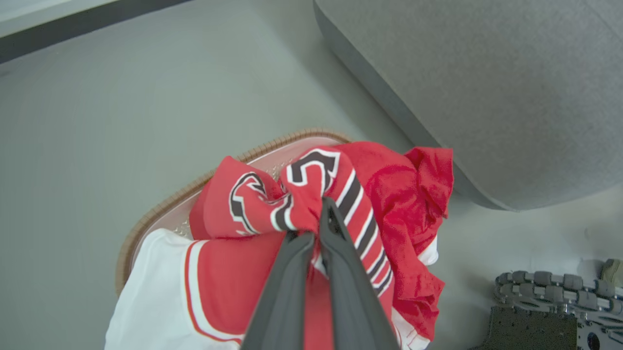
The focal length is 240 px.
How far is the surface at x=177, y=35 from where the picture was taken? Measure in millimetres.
About 472 millimetres.
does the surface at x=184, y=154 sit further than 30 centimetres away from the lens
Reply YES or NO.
YES.
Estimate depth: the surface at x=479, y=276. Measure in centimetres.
About 45.5 centimetres.
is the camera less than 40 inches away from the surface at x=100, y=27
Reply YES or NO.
YES.
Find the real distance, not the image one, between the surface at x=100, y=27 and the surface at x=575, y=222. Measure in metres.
About 1.158 metres.
